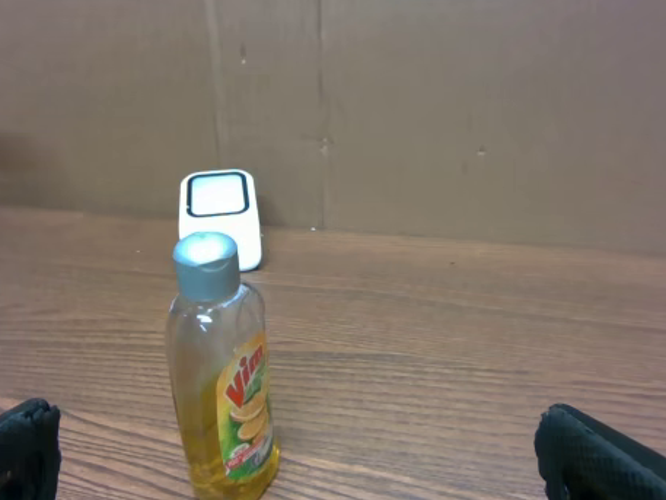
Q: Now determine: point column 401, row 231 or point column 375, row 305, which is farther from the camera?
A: point column 401, row 231
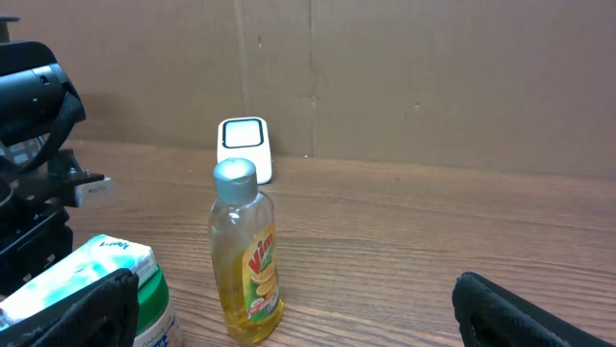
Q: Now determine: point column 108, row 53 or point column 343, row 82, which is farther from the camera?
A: point column 108, row 53
